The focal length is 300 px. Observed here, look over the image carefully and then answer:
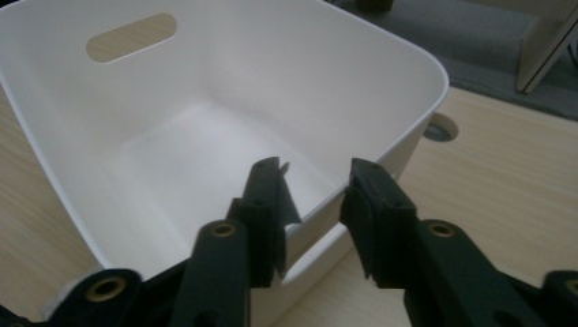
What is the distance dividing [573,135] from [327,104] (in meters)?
0.282

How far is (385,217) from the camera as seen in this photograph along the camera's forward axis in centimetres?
7.2

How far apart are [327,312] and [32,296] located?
22.3 cm

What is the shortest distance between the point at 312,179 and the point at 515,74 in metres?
1.621

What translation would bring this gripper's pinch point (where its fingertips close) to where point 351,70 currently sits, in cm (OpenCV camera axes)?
(4.0, -8.0, 12.1)

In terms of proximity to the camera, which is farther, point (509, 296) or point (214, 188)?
point (214, 188)

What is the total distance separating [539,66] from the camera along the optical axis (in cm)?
126.3

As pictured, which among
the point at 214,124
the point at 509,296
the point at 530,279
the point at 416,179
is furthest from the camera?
the point at 214,124

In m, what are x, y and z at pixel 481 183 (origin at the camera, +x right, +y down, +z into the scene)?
(0.187, 0.019, 0.284)

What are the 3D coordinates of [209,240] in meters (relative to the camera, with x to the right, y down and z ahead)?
(-0.017, 0.017, 0.064)

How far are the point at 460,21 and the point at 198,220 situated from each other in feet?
6.630

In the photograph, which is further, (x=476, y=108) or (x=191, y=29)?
(x=476, y=108)

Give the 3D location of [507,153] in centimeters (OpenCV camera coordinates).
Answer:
(22.9, -1.0, 30.7)

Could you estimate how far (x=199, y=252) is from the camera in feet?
0.198

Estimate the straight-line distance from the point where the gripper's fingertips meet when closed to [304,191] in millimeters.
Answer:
166

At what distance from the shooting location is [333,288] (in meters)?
0.225

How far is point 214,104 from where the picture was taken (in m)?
0.353

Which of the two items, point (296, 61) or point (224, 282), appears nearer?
point (224, 282)

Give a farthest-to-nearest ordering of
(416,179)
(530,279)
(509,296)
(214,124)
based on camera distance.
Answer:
(214,124) > (416,179) > (530,279) > (509,296)

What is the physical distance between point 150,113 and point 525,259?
1.243 ft

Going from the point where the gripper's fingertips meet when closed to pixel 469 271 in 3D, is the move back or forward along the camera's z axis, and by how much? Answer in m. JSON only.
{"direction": "back", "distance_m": 0.058}

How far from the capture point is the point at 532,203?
10.62 inches

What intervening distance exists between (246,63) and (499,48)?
175.7 centimetres

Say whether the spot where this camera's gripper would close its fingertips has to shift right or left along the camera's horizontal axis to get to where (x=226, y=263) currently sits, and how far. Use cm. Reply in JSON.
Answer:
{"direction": "left", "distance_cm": 2.1}

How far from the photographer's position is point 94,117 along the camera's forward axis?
0.953 ft

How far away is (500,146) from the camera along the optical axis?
0.313 m

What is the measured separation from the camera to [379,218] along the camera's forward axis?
0.241ft
